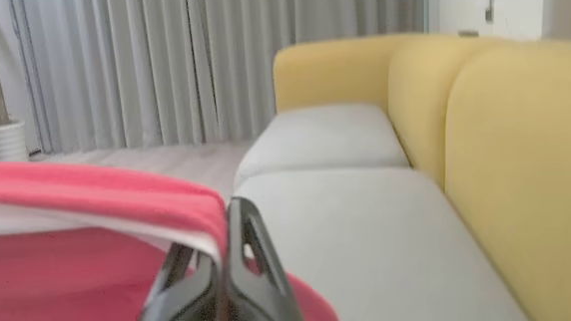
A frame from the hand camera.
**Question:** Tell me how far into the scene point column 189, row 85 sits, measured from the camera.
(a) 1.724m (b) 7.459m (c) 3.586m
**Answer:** c

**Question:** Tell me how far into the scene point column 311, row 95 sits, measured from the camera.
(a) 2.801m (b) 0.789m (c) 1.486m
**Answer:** a

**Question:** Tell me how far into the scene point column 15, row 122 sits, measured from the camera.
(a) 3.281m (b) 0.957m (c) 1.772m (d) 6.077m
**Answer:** a

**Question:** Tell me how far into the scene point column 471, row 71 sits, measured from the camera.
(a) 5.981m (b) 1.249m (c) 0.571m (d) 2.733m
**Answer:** b

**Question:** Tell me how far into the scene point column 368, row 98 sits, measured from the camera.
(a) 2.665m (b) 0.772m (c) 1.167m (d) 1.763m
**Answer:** a

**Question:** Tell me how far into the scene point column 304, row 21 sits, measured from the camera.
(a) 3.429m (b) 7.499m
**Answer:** a

